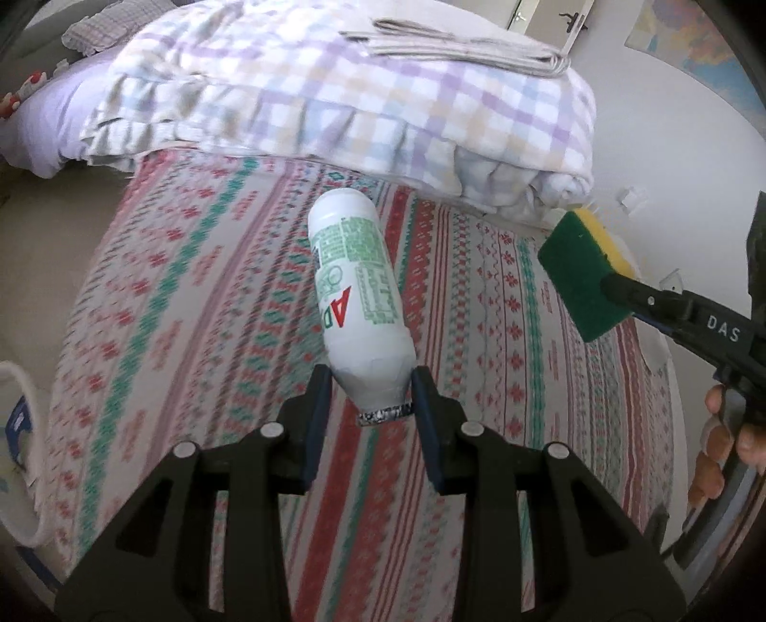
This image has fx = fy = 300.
Q1. If the picture were mirrored vertically, on which side of the sponge would the white plastic bottle near (357, 287) show up, left or right?
A1. Left

Q2. A card covers exactly one half of the image, right or left. Which half must it be if the sponge is showing?
A2. Left

